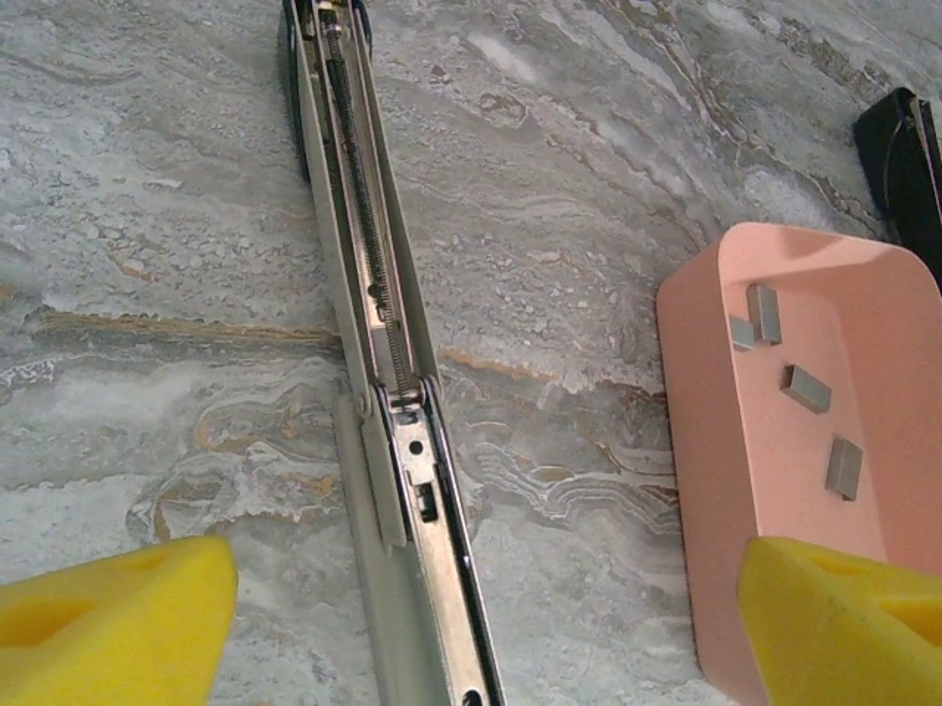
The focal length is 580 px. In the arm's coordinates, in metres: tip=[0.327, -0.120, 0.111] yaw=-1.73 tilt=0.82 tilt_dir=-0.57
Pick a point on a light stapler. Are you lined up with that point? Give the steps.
Light stapler: at (386, 369)
Going straight down, the gripper lands at: (371, 550)
Offset right in the picture ≈ -0.002 m
Offset up in the picture ≈ 0.051 m
Picture right, in the arm's axes = (cos(yaw), sin(yaw)) = (cos(-1.73), sin(-1.73)) = (-0.159, -0.987)
Picture up, in the arm's axes = (-sin(yaw), cos(yaw)) = (0.987, -0.159)
Move = offset right · picture right + offset up · picture up = -0.002 · (-0.159, -0.987) + 0.051 · (0.987, -0.159) = (0.051, -0.006) m
Target = tip + move = (0.327, -0.120) + (0.051, -0.006) = (0.378, -0.126) m
Distance to move = √(0.051² + (-0.006)²) = 0.051 m
Lined up (within 0.02 m)? 0.051 ≥ 0.02, so no
